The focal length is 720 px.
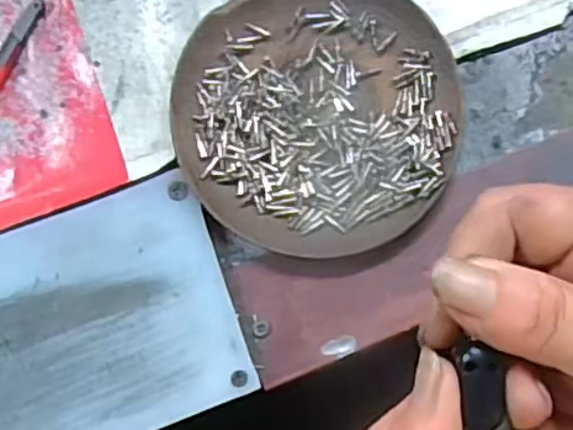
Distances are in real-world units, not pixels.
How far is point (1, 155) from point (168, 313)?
100 millimetres

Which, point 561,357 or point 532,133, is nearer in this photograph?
point 561,357

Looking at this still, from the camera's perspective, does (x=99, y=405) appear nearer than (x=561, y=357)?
No

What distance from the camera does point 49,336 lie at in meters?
0.30

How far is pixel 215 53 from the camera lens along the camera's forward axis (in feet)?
0.98

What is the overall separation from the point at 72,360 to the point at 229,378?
6.3cm

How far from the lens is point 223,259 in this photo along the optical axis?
301 mm

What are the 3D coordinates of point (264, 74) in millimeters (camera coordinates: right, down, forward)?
(-9, -59, 301)

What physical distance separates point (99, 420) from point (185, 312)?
0.173 ft

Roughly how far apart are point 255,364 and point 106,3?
0.17m

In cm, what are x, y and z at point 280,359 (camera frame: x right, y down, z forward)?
(-0.2, 5.8, 29.6)

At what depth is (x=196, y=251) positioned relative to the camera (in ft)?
0.97

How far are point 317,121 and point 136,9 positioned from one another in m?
0.10

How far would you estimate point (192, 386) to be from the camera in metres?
0.29

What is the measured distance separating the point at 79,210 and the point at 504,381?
7.41 inches

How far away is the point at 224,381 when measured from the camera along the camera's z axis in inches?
11.36

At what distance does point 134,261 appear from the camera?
11.78 inches

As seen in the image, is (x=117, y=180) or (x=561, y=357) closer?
(x=561, y=357)

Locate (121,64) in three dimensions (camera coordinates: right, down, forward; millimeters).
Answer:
(-71, -65, 314)

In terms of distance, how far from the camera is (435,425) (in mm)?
190

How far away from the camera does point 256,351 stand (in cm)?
29.6
